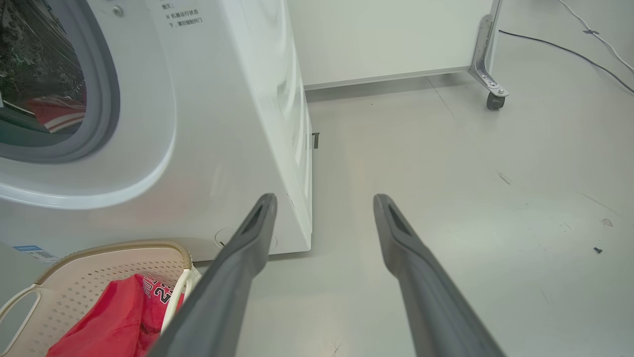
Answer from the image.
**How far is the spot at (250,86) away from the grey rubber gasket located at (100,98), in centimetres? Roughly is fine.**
16 centimeters

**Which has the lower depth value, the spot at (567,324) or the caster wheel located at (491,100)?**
I'd say the spot at (567,324).

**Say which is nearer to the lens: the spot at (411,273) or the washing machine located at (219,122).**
Looks like the spot at (411,273).

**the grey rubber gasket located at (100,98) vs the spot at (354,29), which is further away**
The spot at (354,29) is further away.

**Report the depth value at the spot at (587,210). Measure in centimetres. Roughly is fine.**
44 centimeters from the camera.

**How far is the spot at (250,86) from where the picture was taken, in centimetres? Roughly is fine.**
About 24 centimeters.

